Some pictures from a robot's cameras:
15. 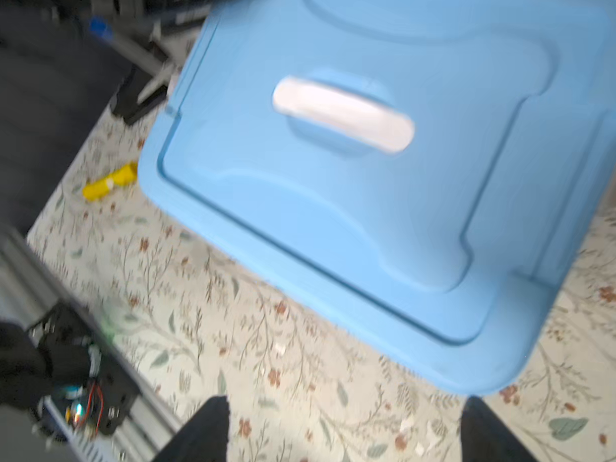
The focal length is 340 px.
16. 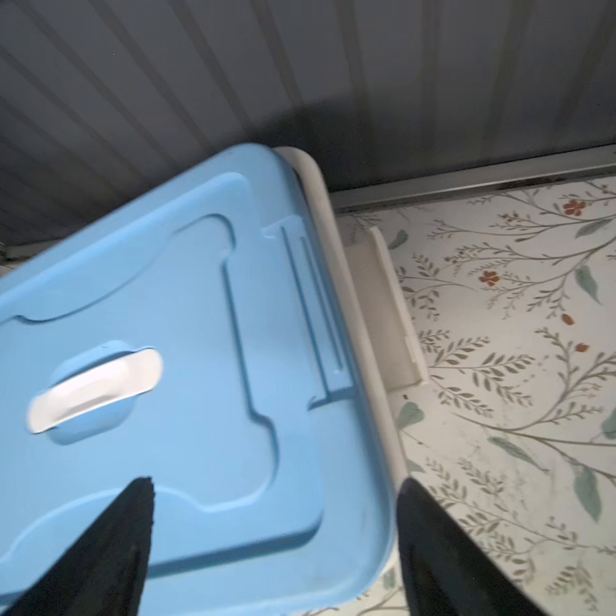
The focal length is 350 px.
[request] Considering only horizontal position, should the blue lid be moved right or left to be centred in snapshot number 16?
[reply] Right.
